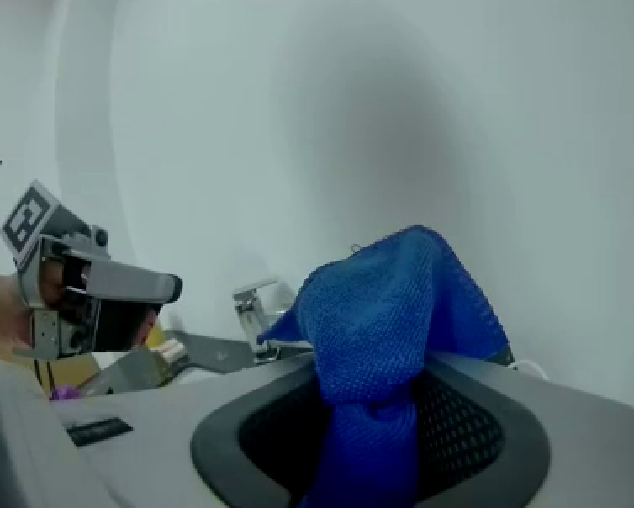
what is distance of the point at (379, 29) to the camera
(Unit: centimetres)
Depth: 37.2 cm.

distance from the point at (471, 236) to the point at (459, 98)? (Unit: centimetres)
Looks like 26.1 cm.

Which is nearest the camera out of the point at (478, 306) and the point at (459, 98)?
The point at (478, 306), by the look of it.

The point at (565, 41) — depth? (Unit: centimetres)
It's roughly 22.0 cm from the lens.

